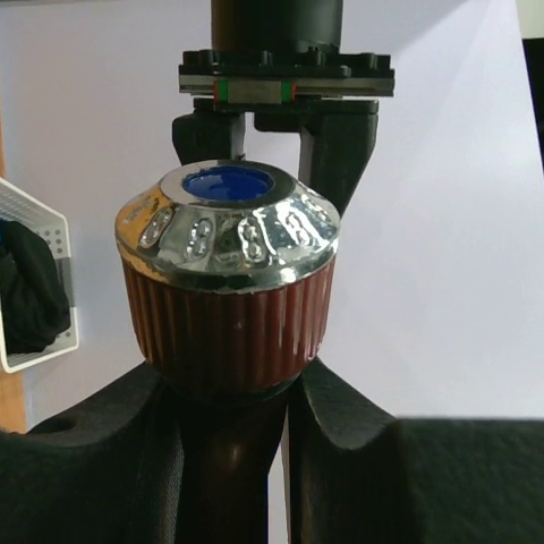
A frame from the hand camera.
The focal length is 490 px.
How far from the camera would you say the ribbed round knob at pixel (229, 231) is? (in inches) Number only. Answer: 3
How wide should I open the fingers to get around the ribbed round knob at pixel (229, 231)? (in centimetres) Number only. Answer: 4
